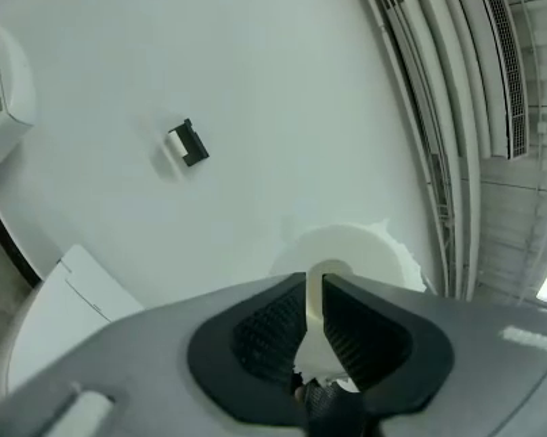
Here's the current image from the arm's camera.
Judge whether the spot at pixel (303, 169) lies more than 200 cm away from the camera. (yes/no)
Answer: no
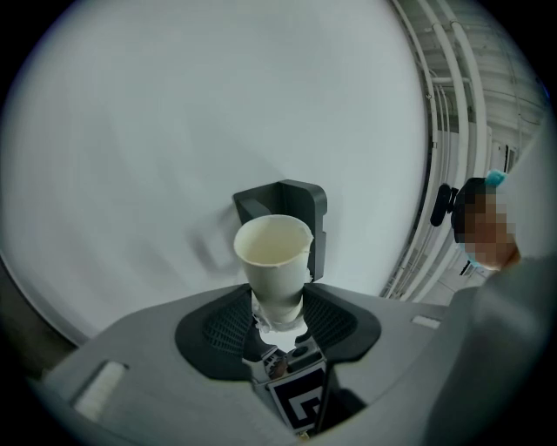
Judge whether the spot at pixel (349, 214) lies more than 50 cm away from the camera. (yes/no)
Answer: no
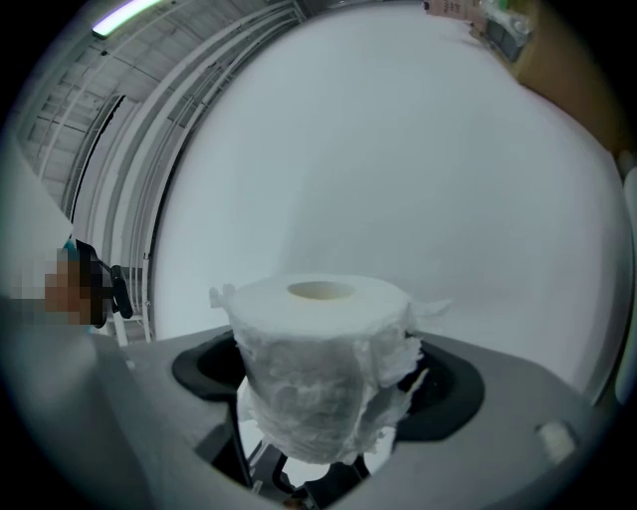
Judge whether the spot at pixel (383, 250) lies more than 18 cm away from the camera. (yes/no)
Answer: yes
